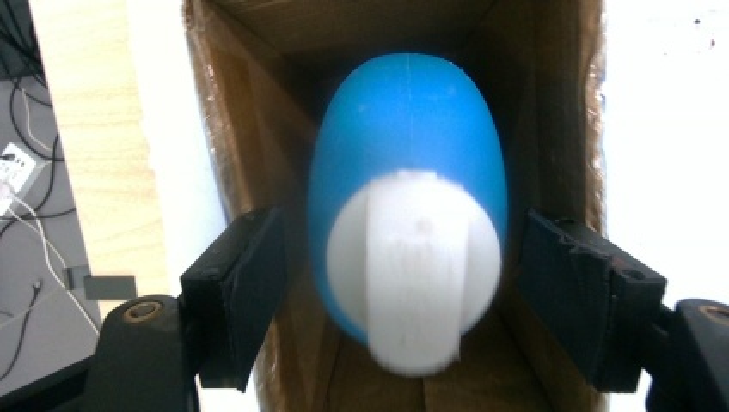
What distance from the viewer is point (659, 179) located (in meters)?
0.248

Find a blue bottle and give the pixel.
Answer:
(404, 172)

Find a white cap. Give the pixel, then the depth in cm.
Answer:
(415,272), 6.5 cm

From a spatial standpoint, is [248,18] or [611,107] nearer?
[248,18]

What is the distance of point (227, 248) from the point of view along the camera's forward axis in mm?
74

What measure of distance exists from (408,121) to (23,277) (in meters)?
1.400

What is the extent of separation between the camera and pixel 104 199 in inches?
11.88

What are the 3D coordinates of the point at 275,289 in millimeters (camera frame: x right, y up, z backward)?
(-21, -20, -88)

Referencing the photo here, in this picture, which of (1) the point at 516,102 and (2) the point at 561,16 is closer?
(2) the point at 561,16

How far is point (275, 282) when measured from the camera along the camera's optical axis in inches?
3.46

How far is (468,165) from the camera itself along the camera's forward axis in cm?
7.7

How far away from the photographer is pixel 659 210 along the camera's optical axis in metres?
0.251

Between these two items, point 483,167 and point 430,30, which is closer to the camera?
point 483,167

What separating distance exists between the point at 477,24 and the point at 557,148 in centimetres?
8.6

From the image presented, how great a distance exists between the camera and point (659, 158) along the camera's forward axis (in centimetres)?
24.6

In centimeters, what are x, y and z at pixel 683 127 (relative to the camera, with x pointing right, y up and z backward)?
(20.8, 5.1, -24.2)

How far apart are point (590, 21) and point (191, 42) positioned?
0.097 metres

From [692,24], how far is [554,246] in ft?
0.835

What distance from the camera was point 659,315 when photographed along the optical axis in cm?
6.6
